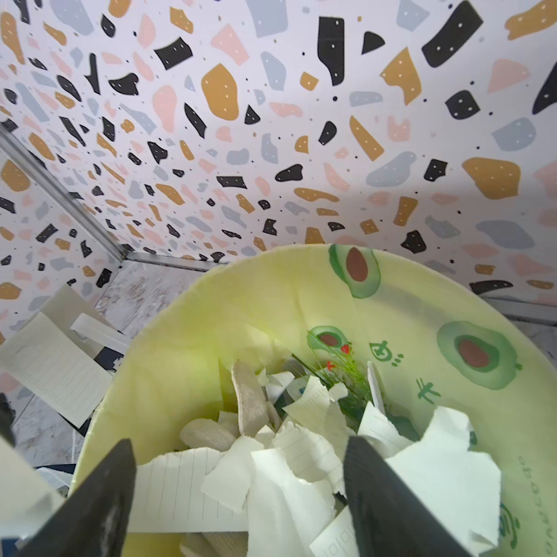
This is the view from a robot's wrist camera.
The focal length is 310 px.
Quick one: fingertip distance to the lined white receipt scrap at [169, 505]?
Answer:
about 6.3 in
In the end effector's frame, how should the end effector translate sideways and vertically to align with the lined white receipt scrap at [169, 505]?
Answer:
left: 2.0 in, down: 5.4 in
